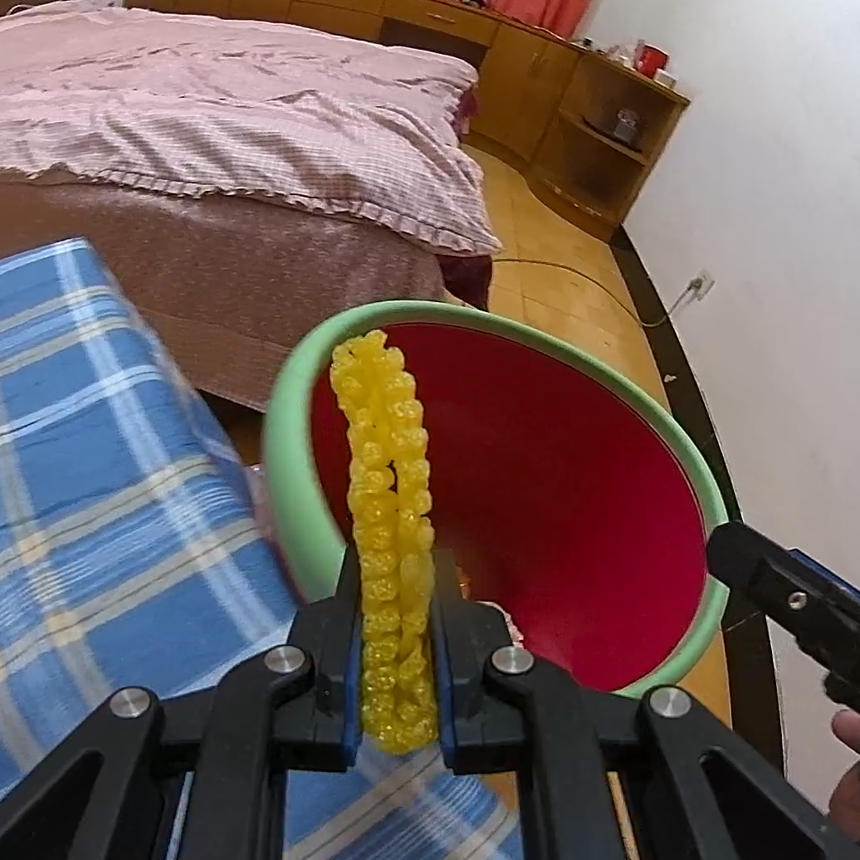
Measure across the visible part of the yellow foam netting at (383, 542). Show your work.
Actual size ≈ 1.5 cm
Edge pixels: (355, 545), (434, 538)
Size in pixels = √((434 - 355)² + (545 - 538)²) = 79 px
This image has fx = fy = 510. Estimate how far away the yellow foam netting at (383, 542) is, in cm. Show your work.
Depth = focal length · actual size / size in pixels = 510 · 1.5 / 79 = 9.7 cm
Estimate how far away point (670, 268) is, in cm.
157.0
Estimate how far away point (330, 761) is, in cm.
6.6
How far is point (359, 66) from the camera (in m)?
1.065
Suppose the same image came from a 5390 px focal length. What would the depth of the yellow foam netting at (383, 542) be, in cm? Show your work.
Depth = focal length · actual size / size in pixels = 5390 · 1.5 / 79 = 102.3 cm
